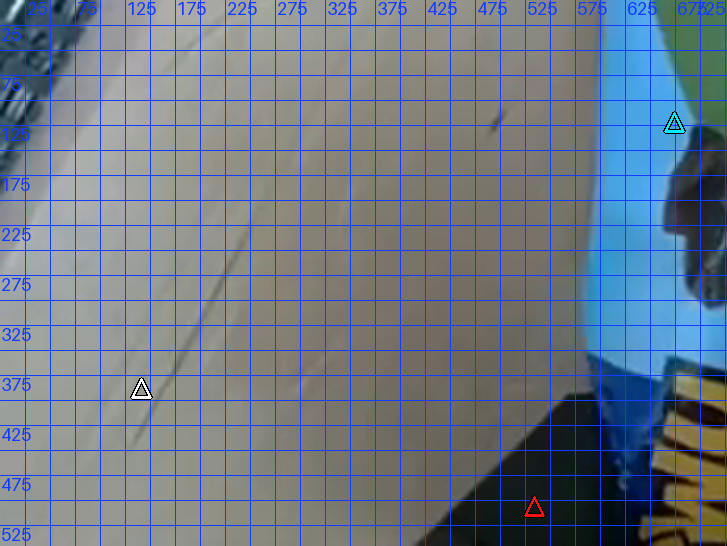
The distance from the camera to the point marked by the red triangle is 8 cm.
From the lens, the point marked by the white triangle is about 10 cm away.
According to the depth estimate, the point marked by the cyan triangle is 8 cm from the camera.
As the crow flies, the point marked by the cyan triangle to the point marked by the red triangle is 3 cm.
